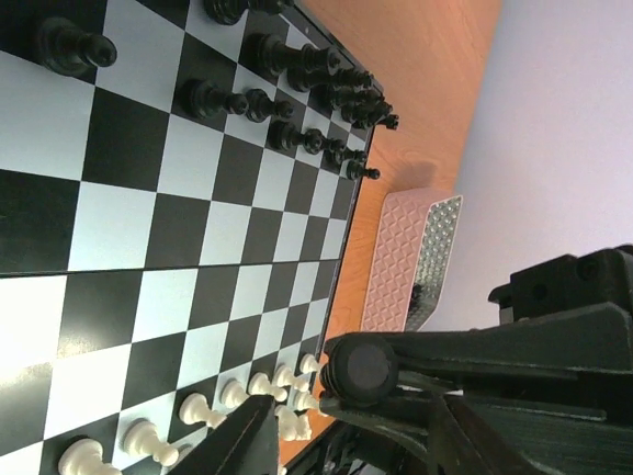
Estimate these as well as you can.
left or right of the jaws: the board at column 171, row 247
Left, I think.
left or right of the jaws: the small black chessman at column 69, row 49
Left, I think.
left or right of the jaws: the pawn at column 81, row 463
Left, I think.
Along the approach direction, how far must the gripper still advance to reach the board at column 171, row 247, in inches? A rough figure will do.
Approximately 4 in.
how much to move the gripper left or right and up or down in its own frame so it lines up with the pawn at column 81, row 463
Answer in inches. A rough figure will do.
Move 4 in to the left and 3 in down.
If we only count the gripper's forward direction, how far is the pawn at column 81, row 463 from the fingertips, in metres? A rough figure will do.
Roughly 0.04 m.
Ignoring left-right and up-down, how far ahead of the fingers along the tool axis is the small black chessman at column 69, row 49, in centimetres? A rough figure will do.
6 cm along the approach axis.
